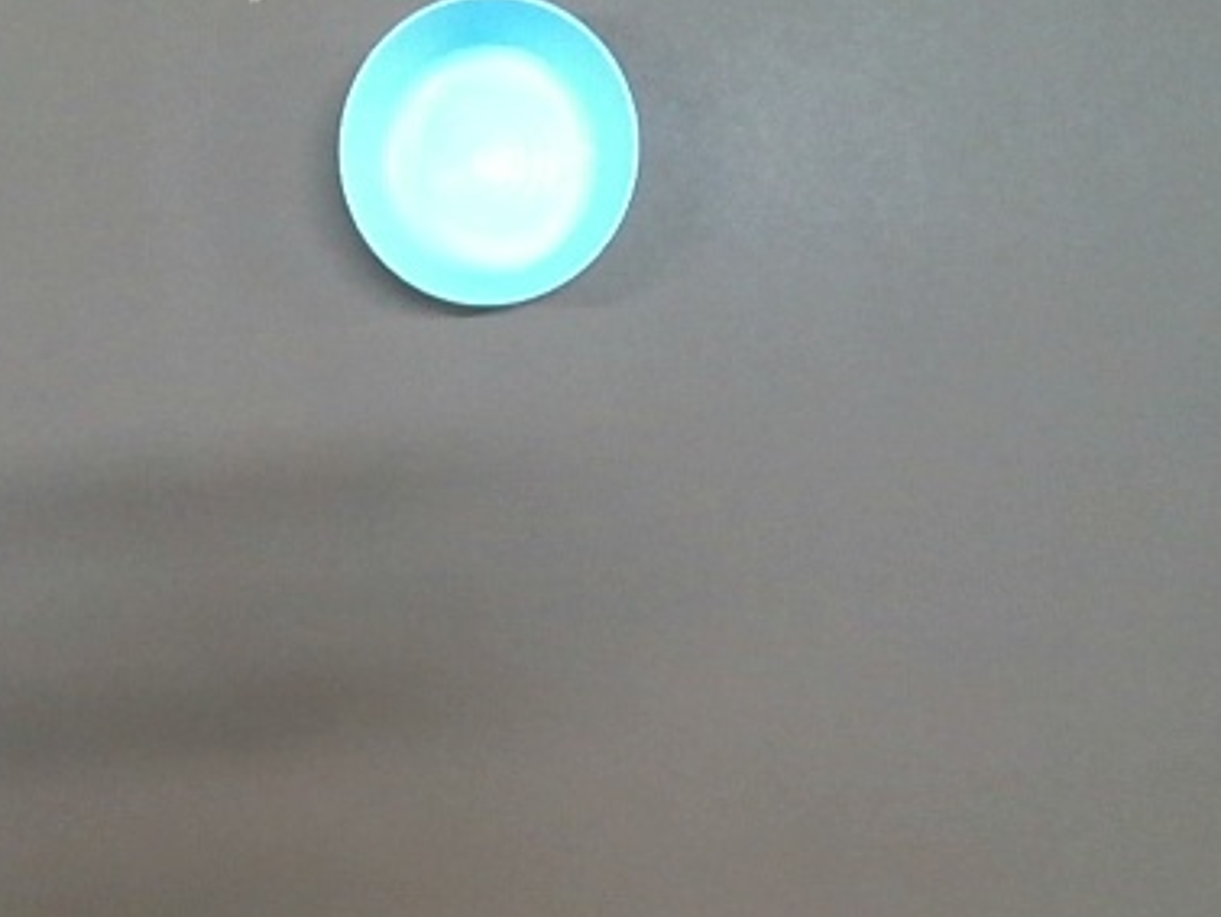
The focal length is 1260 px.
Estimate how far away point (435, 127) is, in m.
0.537
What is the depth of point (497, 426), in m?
0.566
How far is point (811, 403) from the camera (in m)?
0.557
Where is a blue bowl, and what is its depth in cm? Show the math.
Pixel: (487, 147)
Opposite edges: (338, 149), (639, 149)
Span in the image = 639 - 338 = 301 px
Real span: about 12.4 cm
Distance from the camera = focal length * real span / span in the image = 1260 * 12.4 / 301 = 51.9 cm
